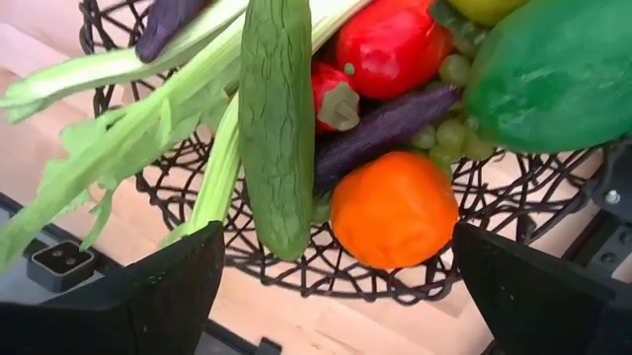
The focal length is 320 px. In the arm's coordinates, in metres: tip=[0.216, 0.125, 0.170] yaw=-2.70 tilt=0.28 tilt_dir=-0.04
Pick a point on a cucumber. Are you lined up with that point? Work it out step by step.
Cucumber: at (277, 128)
Going straight down, the gripper lands at: (364, 184)
Offset right in the image ≈ -0.043 m
Offset up in the image ≈ 0.031 m
Image right, in the arm's axes = (cos(yaw), sin(yaw)) = (cos(-2.70), sin(-2.70)) = (-0.904, -0.427)
Image up, in the arm's axes = (-sin(yaw), cos(yaw)) = (0.427, -0.904)
Move = offset right × image right + offset up × image up = -0.043 × (-0.904, -0.427) + 0.031 × (0.427, -0.904) = (0.052, -0.010) m
Target = tip + move = (0.216, 0.125) + (0.052, -0.010) = (0.268, 0.115) m
Distance to move = √(0.052² + (-0.010)²) = 0.053 m
Lined up (within 0.02 m)? 0.053 ≥ 0.02, so no
